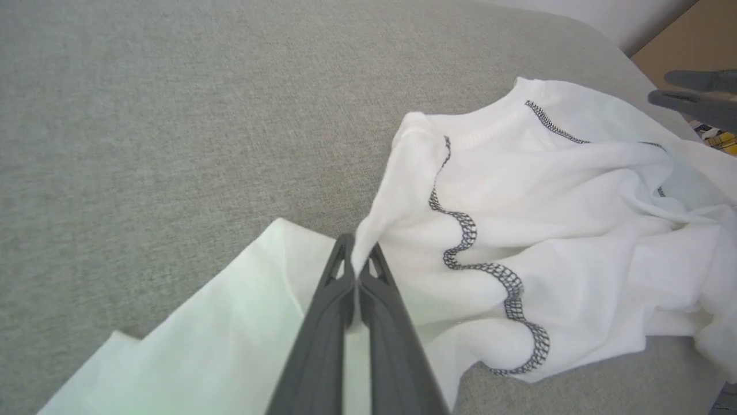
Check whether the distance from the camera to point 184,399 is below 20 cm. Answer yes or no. Yes
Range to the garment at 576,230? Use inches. 6.6
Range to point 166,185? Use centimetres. 12.5
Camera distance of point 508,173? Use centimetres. 17.5
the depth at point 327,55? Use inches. 8.0
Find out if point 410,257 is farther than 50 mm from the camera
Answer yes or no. Yes
